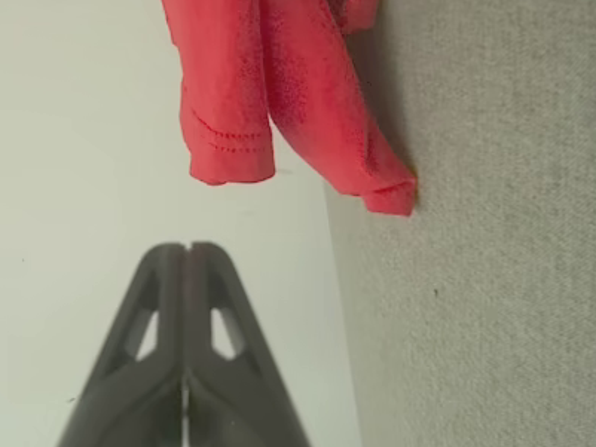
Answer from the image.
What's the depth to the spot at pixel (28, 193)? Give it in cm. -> In this image, the depth of the spot at pixel (28, 193) is roughly 55 cm.
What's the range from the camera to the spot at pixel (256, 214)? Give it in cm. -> The camera is separated from the spot at pixel (256, 214) by 61 cm.
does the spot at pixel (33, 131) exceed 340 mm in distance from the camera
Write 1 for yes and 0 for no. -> 1
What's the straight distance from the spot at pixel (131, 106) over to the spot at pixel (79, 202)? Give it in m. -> The estimated distance from the spot at pixel (79, 202) to the spot at pixel (131, 106) is 0.09 m.
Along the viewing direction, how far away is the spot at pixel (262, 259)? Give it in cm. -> The spot at pixel (262, 259) appears at a camera distance of 63 cm.
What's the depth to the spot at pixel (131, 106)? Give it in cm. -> Measured from the camera, the spot at pixel (131, 106) is 54 cm away.
